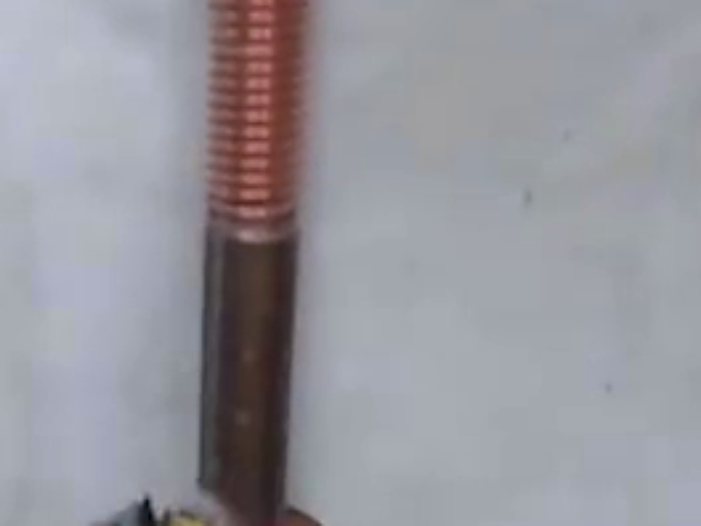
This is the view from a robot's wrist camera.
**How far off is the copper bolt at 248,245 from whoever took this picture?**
12.1cm.

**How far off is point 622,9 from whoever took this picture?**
12.4cm.

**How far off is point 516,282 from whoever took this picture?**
13.2cm.

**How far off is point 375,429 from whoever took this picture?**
13.6cm.

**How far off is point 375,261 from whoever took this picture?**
12.9cm.

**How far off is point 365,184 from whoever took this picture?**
12.7cm.

